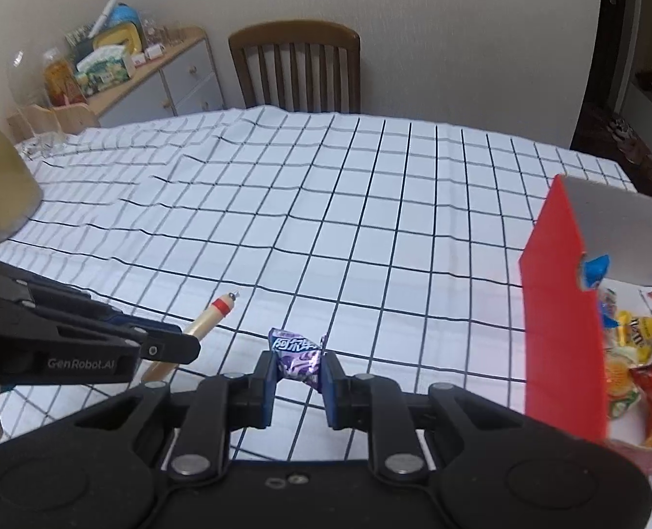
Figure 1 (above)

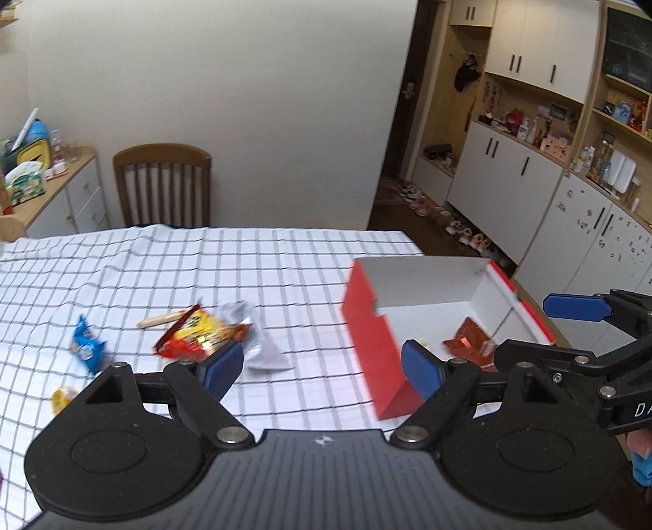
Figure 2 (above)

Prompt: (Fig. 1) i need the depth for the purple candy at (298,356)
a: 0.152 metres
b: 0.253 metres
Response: a

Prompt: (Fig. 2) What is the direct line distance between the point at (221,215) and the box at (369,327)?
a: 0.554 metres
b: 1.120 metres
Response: b

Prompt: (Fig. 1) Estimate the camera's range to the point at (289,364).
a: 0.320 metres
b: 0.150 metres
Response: b

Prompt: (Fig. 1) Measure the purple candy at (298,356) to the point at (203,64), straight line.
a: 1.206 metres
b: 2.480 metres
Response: a

